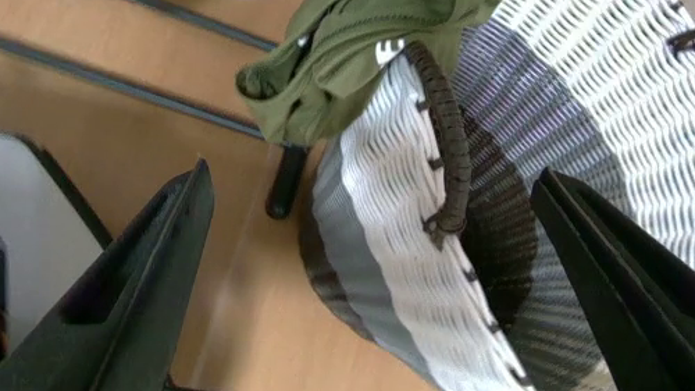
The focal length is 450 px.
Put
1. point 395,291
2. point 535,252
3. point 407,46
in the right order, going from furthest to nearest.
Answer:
point 535,252 → point 395,291 → point 407,46

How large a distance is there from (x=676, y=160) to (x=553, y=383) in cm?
26.7

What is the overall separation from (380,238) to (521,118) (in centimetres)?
35.1

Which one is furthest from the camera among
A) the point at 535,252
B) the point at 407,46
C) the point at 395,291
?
the point at 535,252

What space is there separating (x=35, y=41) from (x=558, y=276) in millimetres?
834

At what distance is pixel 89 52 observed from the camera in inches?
27.27

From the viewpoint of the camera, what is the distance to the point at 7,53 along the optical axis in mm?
661

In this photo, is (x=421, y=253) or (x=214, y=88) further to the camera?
(x=214, y=88)

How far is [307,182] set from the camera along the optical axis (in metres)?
0.754

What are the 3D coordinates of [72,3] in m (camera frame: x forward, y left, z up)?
(0.701, 0.432, 0.302)

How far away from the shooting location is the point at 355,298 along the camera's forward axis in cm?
55.2

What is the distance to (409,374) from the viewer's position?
736 mm

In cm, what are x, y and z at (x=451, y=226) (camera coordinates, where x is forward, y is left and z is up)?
(28.9, -6.7, -2.0)

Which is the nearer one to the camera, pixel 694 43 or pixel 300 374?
pixel 694 43

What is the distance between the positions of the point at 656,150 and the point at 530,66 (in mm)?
185

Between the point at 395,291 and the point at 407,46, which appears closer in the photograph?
the point at 407,46

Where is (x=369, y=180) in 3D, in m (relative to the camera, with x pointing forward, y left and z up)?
(0.391, -0.019, 0.013)

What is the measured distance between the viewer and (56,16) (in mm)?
689

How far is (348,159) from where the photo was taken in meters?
0.426

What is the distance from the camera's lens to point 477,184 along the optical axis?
75.5cm

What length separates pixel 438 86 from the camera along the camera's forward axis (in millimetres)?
276

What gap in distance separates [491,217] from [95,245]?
57.9 centimetres

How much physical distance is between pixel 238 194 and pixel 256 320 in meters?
0.201
